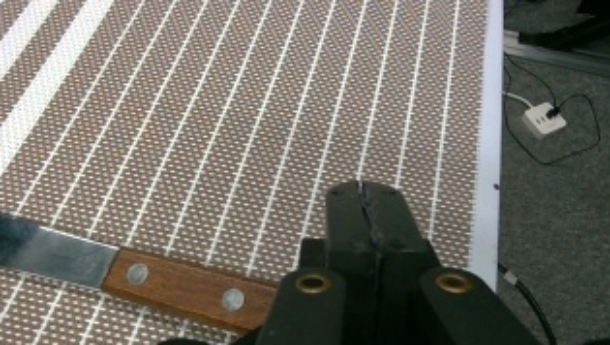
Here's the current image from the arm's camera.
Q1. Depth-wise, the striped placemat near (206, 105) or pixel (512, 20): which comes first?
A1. The striped placemat near (206, 105) is closest.

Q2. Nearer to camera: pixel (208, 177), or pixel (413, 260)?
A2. That would be pixel (413, 260).

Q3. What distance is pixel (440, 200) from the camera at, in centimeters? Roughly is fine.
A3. 13 centimetres.

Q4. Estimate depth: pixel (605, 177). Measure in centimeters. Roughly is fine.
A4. 85 centimetres.

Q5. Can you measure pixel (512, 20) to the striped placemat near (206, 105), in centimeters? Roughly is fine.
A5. Around 115 centimetres.

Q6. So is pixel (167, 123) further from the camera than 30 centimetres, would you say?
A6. no

